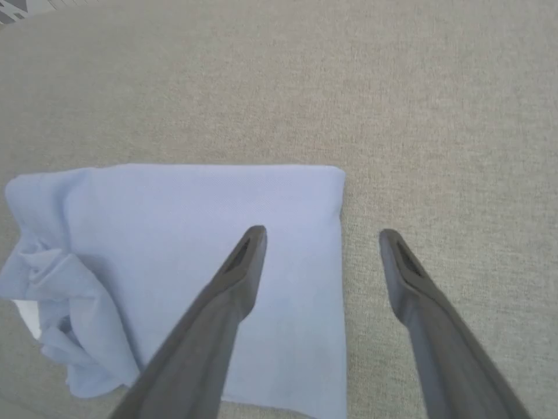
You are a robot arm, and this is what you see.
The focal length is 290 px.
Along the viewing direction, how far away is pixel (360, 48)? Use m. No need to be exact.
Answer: 0.24 m
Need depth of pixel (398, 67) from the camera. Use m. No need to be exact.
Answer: 0.22 m
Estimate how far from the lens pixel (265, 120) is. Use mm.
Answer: 234 mm
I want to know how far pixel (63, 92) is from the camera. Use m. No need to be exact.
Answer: 0.33 m
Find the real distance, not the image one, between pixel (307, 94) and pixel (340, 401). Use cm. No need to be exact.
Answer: 22 cm
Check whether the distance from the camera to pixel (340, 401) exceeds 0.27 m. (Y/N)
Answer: N
